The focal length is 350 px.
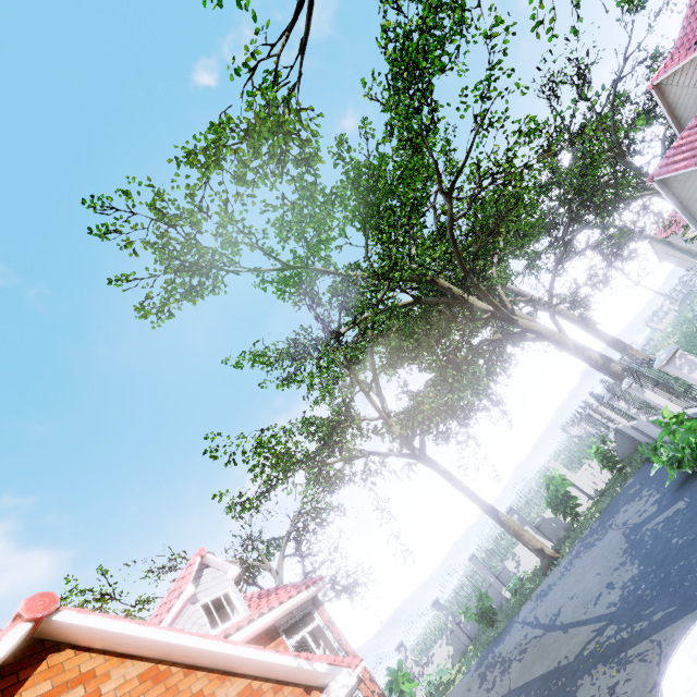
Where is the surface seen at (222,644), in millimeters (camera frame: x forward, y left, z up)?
(4598, 1659, -3901)

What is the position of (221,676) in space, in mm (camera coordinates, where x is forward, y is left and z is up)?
(4543, 1654, -4280)

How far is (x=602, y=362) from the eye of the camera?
13.0 m

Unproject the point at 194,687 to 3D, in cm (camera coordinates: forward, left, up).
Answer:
(427, 189, -415)

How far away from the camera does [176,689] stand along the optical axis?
414cm

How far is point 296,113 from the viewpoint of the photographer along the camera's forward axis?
8.42 m

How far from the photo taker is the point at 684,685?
2705 millimetres

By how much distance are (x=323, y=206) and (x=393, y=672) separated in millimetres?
15138

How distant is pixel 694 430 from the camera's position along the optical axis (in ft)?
25.1

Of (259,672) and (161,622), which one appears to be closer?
(259,672)

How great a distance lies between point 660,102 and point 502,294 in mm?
13511

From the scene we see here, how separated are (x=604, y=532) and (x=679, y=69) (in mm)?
22780

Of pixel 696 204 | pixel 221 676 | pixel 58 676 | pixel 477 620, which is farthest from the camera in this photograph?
pixel 696 204

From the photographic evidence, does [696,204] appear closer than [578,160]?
No

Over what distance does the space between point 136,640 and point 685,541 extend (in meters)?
10.3

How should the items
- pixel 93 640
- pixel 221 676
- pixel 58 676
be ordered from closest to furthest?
pixel 58 676 → pixel 93 640 → pixel 221 676

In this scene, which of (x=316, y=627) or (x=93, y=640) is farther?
(x=316, y=627)

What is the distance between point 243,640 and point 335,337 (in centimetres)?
1185

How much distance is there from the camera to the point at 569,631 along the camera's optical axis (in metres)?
9.38

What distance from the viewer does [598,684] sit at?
21.8 feet

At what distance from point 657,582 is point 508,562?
12.2 meters

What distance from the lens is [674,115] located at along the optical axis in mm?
19906

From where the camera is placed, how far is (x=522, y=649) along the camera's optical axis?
37.6 feet
